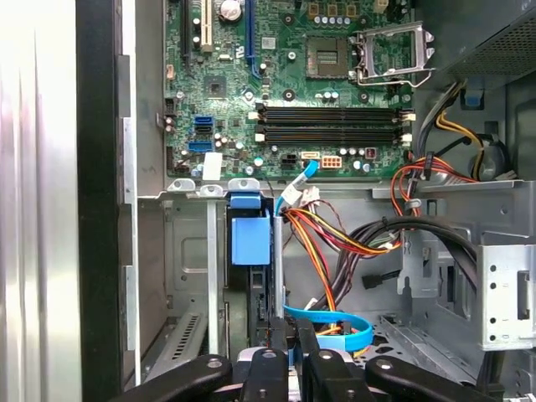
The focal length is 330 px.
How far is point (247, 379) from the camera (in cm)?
9.5
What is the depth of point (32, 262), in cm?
33.0
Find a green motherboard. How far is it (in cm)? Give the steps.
Location: (261, 92)
Endpoints: (165, 89), (411, 89)
Span in pixels = 411 - 165 = 246 px
Physical span ~ 24.2 cm
Depth = focal length * physical span / span in pixels = 330 * 24.2 / 246 = 32.5 cm
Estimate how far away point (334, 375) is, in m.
0.098
